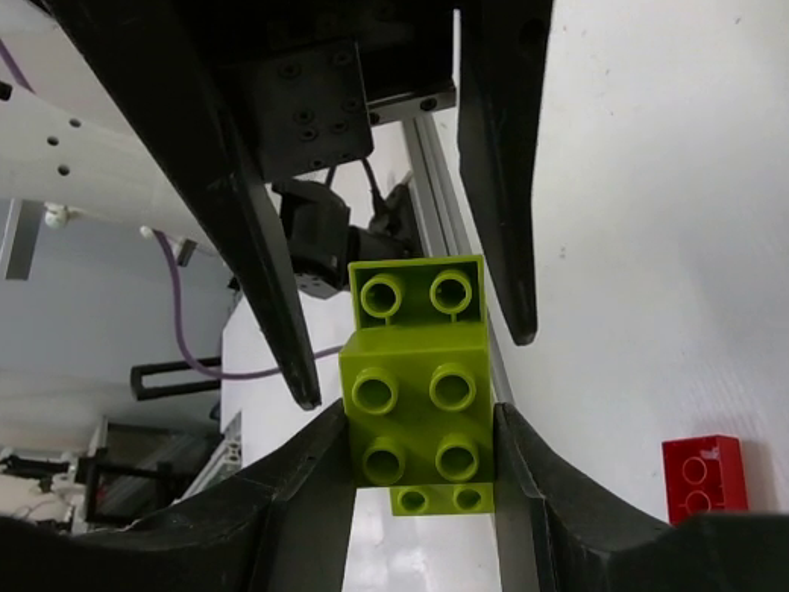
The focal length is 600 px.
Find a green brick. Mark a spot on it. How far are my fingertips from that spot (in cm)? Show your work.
Where the fingertips would meet: at (425, 412), depth ~ 14.9 cm
Green brick: at (416, 354), depth ~ 12.6 cm
Forward = object depth - fingertip depth = 12.6 - 14.9 = -2.3 cm
Right of the fingertips ~ -0.1 cm
Down from the fingertips ~ -1.5 cm
Distance = sqrt(forward**2 + right**2 + down**2) = sqrt((-2.3)**2 + (-0.1)**2 + (-1.5)**2) = 2.7 cm
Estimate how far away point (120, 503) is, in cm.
289.7
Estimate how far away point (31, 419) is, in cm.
289.1
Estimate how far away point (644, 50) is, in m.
0.396
